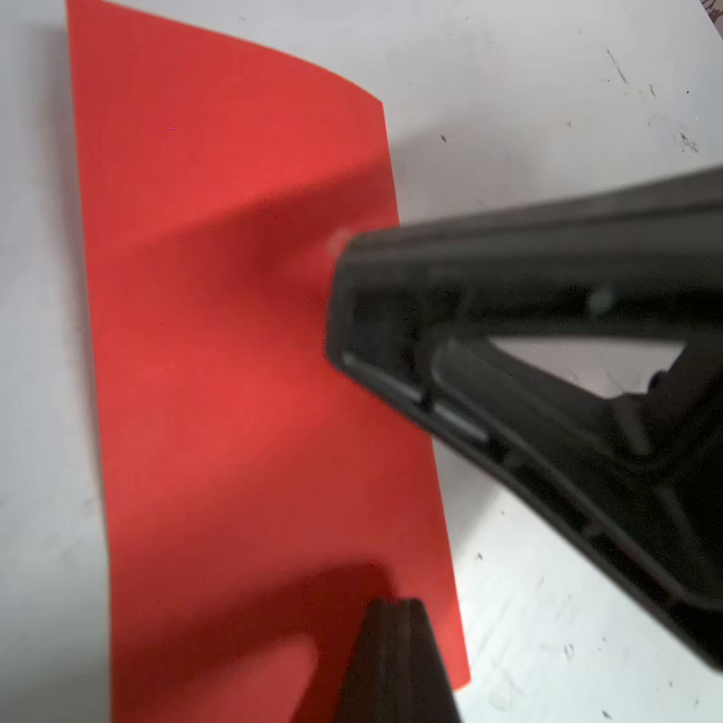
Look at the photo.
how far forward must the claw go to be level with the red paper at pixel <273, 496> 0.011 metres along the approach axis.
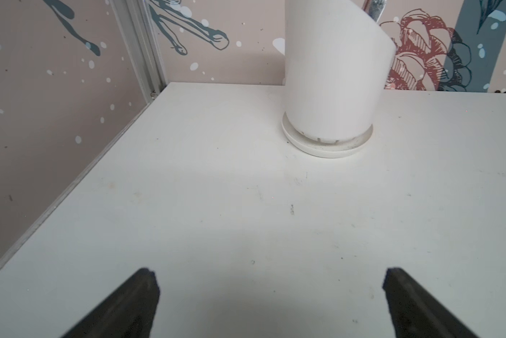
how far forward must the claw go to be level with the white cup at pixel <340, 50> 0.154 metres along the approach axis.
